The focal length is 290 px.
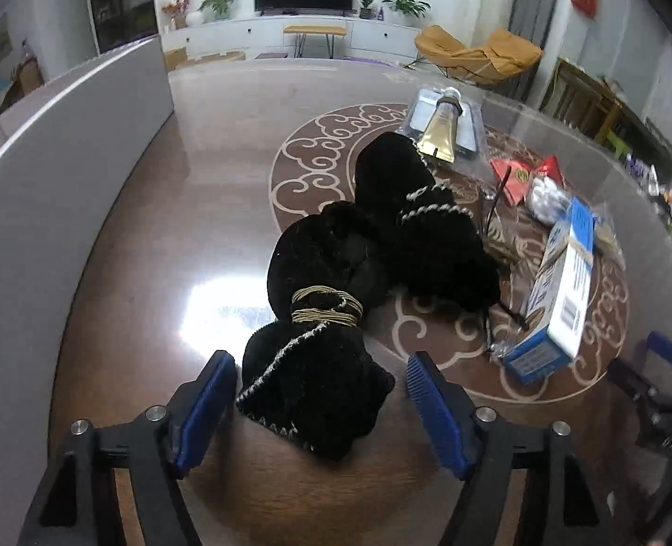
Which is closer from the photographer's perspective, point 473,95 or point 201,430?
point 201,430

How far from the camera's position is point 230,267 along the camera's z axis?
0.492 feet

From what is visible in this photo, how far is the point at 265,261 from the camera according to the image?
0.505ft

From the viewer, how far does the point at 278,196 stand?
0.604ft

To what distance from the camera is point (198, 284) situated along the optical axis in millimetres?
142

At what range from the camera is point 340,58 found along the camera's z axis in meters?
2.184

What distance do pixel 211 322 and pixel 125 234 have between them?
0.325 ft

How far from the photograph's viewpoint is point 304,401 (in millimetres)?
89

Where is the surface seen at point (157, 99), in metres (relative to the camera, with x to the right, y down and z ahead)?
(-0.180, -0.182, 0.216)

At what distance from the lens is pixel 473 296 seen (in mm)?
133

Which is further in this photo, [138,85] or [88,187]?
[138,85]

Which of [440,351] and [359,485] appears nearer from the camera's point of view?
[359,485]

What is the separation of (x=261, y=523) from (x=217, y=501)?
0.021 metres

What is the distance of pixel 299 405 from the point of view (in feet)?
0.294

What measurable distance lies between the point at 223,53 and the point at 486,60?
2.376 metres

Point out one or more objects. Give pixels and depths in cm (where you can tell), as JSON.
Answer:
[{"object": "gold tube", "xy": [441, 131], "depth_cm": 22.5}, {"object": "grey panel", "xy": [44, 190]}]

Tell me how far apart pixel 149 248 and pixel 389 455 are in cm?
17.4

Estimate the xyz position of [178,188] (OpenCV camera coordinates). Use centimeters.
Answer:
(-11.5, -6.4, 18.4)
